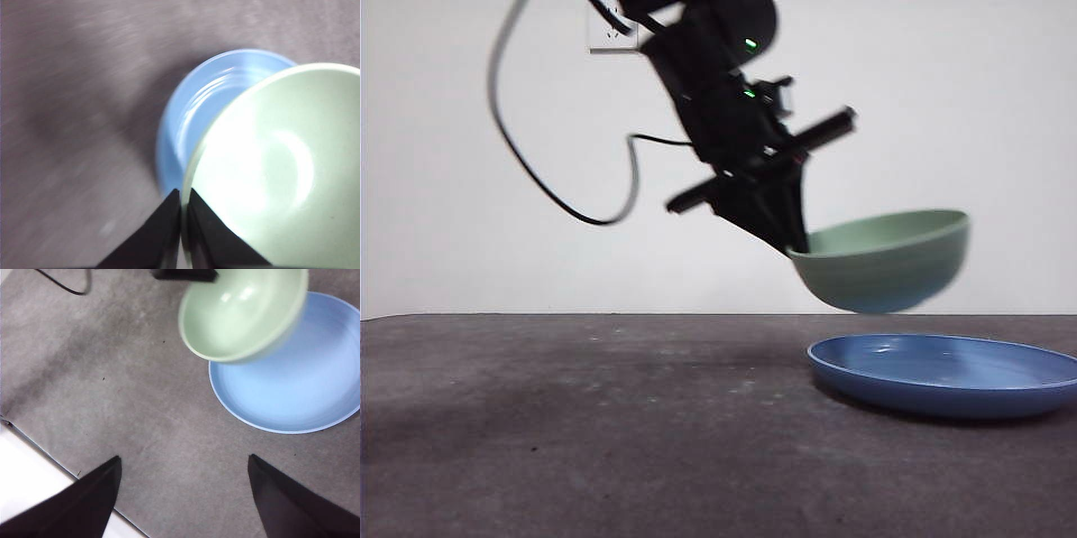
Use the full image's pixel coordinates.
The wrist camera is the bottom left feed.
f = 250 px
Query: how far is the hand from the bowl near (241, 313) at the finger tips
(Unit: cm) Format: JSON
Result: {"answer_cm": 23.8}
